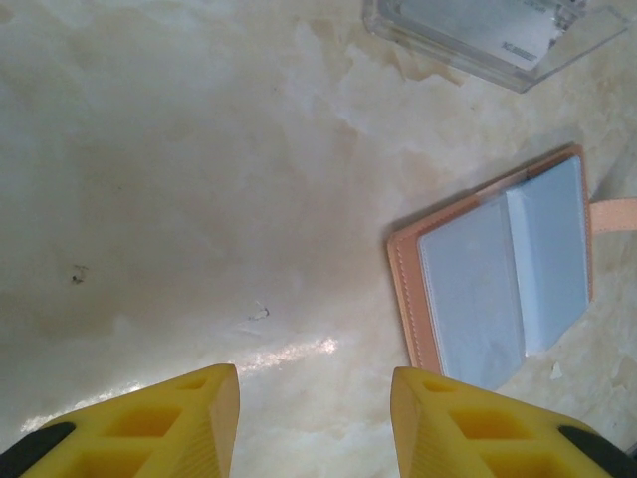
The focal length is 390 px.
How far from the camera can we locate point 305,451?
0.15 m

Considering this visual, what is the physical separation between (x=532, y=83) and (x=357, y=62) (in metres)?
0.11

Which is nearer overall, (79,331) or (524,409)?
(524,409)

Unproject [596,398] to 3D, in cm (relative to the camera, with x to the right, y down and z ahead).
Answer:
(21.0, 11.5, 28.5)

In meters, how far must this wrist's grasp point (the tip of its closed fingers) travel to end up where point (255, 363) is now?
0.05

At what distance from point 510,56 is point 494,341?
136 mm

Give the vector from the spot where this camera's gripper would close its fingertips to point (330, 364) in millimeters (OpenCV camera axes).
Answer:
(7, 14, 61)

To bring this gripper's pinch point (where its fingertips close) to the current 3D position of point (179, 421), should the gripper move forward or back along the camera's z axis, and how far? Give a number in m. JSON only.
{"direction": "back", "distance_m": 0.029}

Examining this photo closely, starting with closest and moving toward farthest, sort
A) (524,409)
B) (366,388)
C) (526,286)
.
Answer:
(524,409) < (366,388) < (526,286)

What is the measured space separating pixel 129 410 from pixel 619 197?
0.33 meters

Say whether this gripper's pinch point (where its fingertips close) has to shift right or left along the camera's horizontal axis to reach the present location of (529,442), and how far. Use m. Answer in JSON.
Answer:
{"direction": "right", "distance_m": 0.032}

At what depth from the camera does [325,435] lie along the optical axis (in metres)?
0.16

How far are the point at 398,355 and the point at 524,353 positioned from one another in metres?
0.09

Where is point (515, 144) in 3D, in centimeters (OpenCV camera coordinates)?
(10.6, -5.1, 20.2)

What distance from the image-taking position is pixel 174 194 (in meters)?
0.12

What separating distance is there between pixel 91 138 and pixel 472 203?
0.510 feet

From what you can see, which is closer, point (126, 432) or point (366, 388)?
point (126, 432)

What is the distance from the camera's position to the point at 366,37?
0.484ft

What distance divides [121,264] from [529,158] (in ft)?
0.67

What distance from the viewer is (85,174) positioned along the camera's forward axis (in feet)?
0.34

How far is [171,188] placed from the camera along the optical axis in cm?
11.7

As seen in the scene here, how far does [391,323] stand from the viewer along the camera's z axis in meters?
0.17

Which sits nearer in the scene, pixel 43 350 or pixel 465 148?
pixel 43 350

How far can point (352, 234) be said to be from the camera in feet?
0.50

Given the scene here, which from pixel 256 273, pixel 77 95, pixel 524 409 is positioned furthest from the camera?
pixel 256 273

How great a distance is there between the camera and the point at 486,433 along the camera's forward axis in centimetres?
7.2

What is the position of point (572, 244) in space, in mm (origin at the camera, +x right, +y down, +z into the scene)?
(152, 1, 225)
